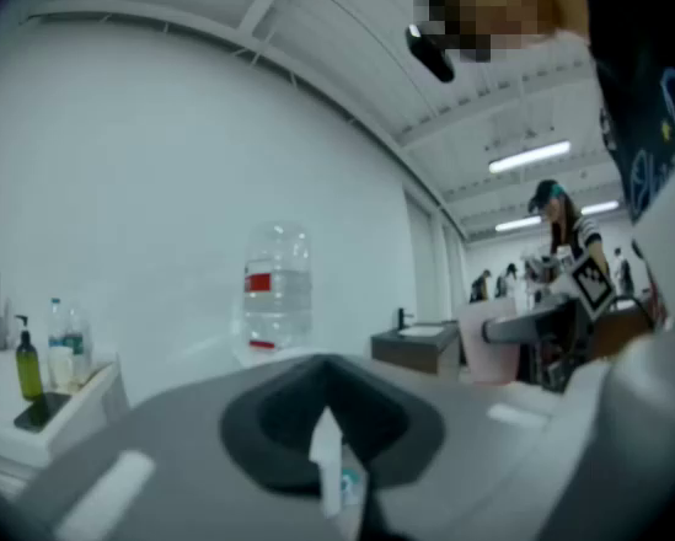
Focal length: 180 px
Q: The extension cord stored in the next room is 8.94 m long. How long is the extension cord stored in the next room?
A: 8.94 m
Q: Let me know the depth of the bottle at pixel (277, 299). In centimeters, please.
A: 53.7 cm
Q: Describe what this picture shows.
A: A wide-angle view of a white-walled indoor workspace with a large clear water jug, smaller bottles on a white surface at the left, a sink, and people working in the background.
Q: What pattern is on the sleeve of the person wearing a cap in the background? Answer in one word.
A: Stripes
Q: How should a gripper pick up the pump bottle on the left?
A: Grip it gently around the body and keep it upright, without pressing the pump.
